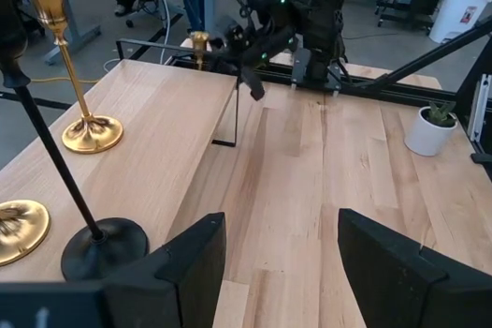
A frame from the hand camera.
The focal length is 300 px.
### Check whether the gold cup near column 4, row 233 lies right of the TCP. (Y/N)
N.

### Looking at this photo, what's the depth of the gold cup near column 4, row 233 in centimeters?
26.1

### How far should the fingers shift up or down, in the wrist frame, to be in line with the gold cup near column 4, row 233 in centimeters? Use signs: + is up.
-8.5

